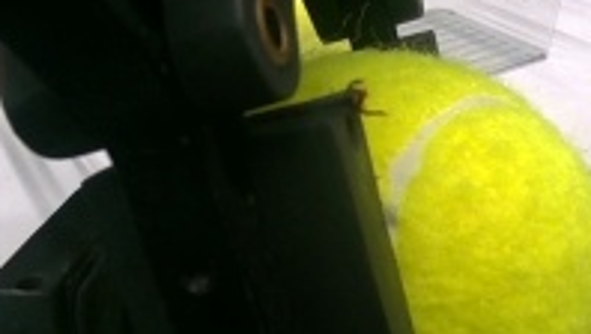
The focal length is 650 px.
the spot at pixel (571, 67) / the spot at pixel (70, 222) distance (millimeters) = 341
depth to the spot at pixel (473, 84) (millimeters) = 65
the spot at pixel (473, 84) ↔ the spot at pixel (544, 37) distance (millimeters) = 327
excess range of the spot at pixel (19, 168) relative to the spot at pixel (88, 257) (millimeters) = 199
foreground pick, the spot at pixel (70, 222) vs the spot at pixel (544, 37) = spot at pixel (70, 222)
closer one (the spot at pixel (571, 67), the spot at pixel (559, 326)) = spot at pixel (559, 326)
